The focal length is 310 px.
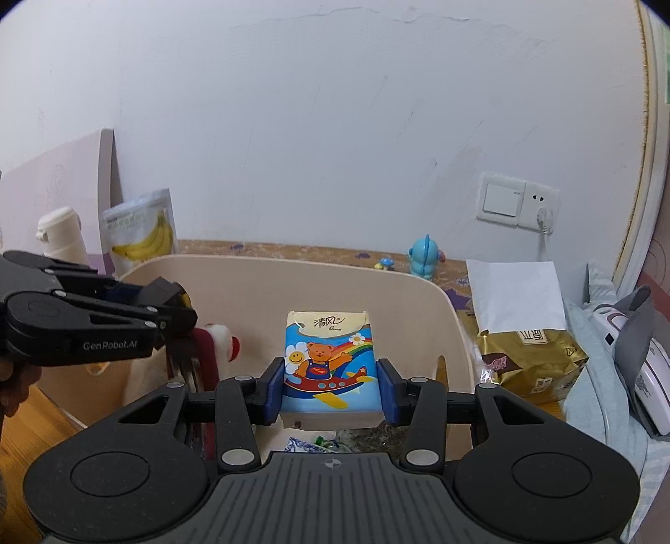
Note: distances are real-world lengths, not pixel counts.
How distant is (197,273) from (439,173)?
16.93 inches

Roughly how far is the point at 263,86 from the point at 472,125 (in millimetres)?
375

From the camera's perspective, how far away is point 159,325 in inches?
6.39

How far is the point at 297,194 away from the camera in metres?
0.56

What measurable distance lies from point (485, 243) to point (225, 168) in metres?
0.53

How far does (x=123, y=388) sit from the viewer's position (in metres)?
0.25

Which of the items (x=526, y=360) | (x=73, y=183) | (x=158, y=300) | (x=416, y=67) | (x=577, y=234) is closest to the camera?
(x=158, y=300)

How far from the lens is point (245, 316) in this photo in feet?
1.04

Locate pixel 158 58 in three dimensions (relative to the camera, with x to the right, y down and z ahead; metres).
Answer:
(-0.360, -0.493, 0.435)

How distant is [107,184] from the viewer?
0.56 meters

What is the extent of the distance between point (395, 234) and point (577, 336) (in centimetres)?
37.0

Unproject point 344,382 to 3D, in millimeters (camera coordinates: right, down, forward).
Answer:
(6, 37, 128)

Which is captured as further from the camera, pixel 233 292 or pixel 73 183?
pixel 73 183

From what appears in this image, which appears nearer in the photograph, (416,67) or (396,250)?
(416,67)

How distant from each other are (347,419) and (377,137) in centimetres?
49.2

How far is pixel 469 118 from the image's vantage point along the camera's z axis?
0.44m

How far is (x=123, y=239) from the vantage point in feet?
1.33

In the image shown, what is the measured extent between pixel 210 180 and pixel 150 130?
0.20 m

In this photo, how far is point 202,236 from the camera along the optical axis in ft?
2.12

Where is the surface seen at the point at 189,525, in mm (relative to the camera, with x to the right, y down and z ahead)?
(-23, 37, 36)

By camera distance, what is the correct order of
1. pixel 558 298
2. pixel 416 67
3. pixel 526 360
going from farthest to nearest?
pixel 416 67, pixel 558 298, pixel 526 360

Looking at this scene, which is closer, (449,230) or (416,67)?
(416,67)

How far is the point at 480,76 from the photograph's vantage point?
39.3 cm
